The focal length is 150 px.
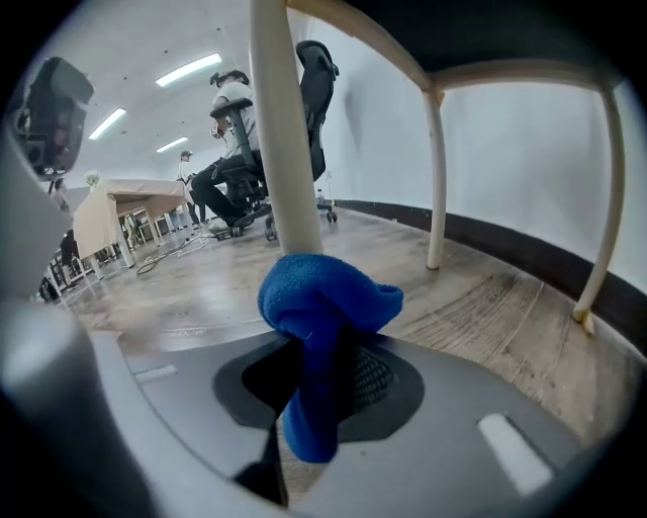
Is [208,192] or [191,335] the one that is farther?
[208,192]

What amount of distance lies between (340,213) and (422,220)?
27.18 inches

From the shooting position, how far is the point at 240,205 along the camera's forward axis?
1.093m

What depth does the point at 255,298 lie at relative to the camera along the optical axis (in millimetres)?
302

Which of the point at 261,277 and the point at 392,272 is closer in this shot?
the point at 392,272

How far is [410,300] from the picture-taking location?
231 mm

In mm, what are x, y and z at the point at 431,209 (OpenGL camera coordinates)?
(396, 160, -480)

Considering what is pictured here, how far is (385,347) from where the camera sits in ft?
0.233

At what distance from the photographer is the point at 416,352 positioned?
0.202 ft

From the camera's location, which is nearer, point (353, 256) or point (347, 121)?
point (353, 256)

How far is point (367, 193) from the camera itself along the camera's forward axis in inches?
36.22

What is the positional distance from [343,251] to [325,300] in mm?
395

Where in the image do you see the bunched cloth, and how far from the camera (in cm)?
(321, 304), 8.6 cm

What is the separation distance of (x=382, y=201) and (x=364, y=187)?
0.223 metres

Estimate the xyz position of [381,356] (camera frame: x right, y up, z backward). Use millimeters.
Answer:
(29, -50, -64)

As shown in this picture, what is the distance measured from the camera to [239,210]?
41.98 inches

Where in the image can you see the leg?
(283, 132)

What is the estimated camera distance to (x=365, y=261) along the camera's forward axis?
0.390 metres

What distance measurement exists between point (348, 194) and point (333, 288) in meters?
1.267
